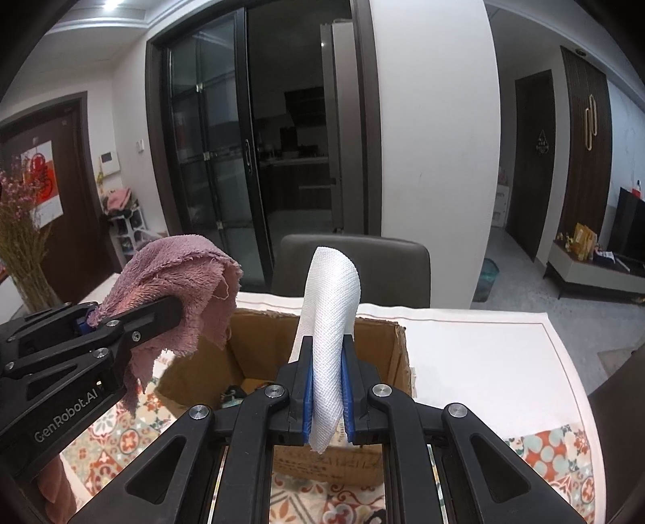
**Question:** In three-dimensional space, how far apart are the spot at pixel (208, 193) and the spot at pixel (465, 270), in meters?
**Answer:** 1.72 metres.

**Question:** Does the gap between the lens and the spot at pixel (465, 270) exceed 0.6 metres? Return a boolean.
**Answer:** True

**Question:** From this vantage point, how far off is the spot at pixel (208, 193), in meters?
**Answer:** 1.53 metres.

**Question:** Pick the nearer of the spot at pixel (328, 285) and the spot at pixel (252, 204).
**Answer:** The spot at pixel (328, 285).

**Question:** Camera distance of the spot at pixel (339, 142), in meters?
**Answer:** 1.28 metres.

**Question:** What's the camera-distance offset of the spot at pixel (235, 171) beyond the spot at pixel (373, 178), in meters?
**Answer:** 0.28 metres.

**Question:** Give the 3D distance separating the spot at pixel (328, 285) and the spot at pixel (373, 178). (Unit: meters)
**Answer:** 1.14 metres.

